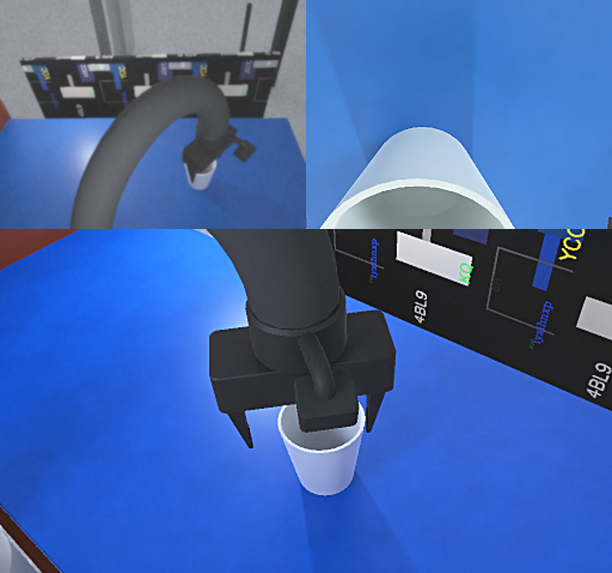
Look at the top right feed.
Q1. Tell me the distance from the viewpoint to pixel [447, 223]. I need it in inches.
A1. Depth: 9.4 in.

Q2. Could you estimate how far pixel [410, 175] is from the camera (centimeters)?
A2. 15.1 cm from the camera.

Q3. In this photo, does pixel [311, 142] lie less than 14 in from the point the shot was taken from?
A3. yep

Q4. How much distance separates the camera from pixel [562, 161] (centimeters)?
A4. Looks like 24.9 cm.

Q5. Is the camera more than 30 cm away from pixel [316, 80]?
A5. nope

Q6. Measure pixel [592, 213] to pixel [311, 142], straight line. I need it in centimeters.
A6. It comes to 18.1 cm.

